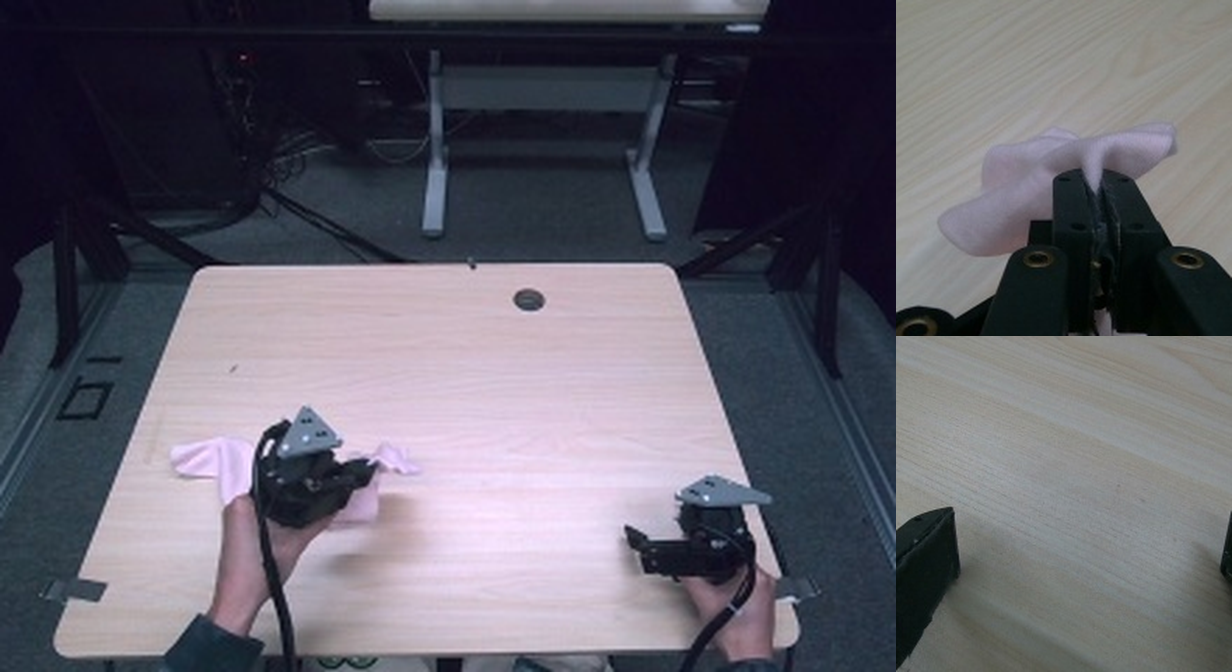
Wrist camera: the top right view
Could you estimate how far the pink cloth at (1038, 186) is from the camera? Approx. 0.146 m
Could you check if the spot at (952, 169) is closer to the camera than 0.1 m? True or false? False
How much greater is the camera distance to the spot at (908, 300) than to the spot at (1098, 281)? Approx. 0.109 m
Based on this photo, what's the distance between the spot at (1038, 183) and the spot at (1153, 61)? Approx. 0.205 m
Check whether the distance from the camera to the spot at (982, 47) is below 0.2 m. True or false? False
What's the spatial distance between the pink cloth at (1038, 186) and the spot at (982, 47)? Approx. 0.198 m
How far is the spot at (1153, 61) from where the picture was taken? Approx. 0.309 m
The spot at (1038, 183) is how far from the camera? Approx. 0.146 m
